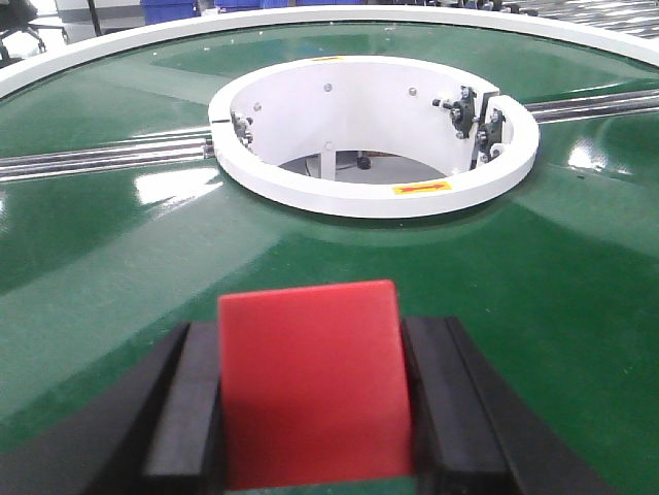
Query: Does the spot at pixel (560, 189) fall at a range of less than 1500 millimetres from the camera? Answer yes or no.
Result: Yes
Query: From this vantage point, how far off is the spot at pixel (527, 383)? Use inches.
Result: ~19 inches
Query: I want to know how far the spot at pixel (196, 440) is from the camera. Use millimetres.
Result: ~85 millimetres
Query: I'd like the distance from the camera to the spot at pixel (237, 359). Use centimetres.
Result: ~10 centimetres
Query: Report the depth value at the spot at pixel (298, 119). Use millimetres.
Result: ~1222 millimetres
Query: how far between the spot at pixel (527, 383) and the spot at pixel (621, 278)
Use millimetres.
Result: ~217 millimetres
